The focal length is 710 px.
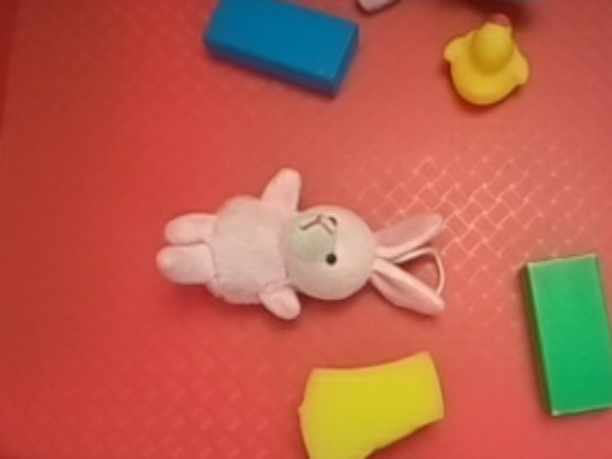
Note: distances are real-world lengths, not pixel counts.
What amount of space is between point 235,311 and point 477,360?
99mm

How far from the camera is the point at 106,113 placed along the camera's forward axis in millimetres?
318

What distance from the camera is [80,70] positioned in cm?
32.4

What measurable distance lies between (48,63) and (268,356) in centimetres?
16.0

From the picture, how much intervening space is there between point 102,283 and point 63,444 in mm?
67

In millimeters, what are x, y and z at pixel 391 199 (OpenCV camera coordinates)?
(34, -13, 292)

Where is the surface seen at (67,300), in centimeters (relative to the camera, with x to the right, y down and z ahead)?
(-9.8, 2.9, 30.3)

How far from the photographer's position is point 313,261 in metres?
0.27

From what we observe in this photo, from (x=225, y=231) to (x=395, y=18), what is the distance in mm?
119

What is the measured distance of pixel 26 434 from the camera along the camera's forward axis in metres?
0.29

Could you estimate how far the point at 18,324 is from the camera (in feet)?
1.00

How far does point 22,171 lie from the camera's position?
318 millimetres

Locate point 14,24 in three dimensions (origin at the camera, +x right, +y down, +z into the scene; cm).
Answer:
(-12.8, -9.0, 33.4)

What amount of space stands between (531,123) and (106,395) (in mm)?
206

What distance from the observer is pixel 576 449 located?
10.29 inches

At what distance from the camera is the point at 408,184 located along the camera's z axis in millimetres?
293

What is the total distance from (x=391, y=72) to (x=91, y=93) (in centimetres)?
12.7

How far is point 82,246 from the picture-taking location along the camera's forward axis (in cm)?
30.7
